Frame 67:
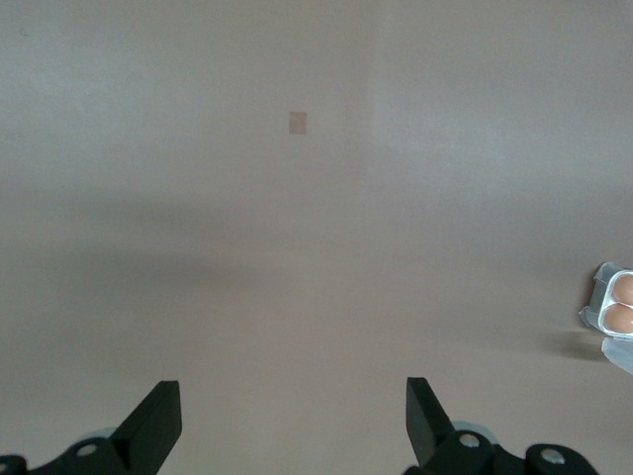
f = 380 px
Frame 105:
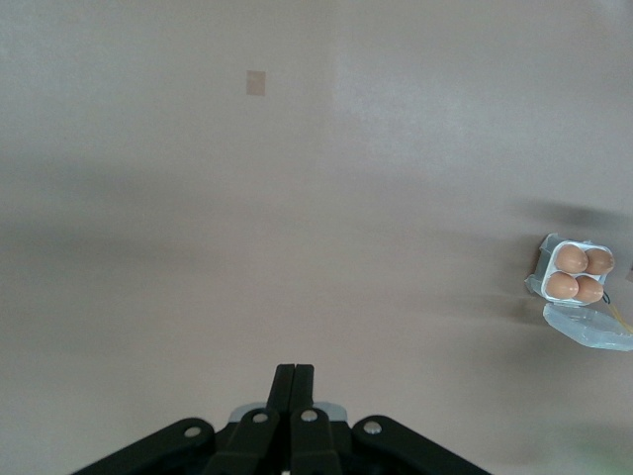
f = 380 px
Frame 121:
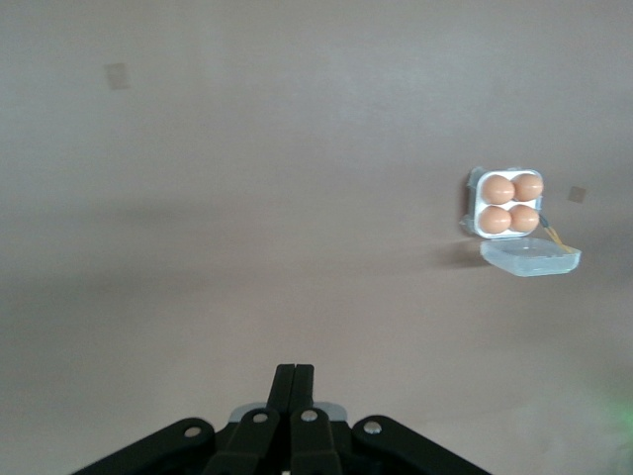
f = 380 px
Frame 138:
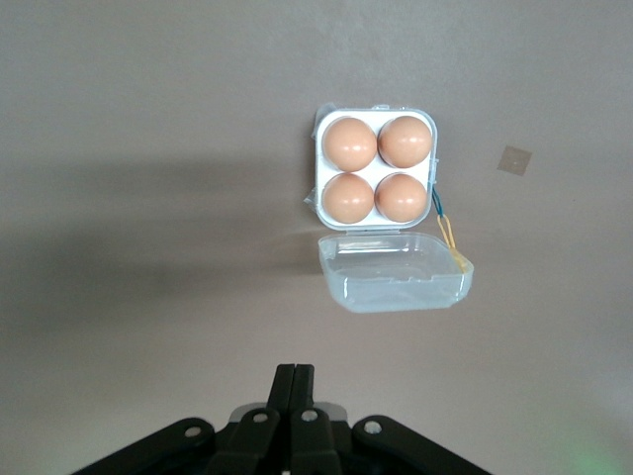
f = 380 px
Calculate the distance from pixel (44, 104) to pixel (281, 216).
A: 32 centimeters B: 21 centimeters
B
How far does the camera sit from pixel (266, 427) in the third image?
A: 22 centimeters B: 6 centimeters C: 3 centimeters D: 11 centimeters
D
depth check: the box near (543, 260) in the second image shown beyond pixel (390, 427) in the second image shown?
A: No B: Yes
B
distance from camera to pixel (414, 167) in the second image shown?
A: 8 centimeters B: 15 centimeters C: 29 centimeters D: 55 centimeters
D
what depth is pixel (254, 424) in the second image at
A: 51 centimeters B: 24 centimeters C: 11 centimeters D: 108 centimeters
C
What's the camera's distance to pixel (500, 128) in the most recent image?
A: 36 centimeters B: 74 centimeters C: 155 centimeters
A
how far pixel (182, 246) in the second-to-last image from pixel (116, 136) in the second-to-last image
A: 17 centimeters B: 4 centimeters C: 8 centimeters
A
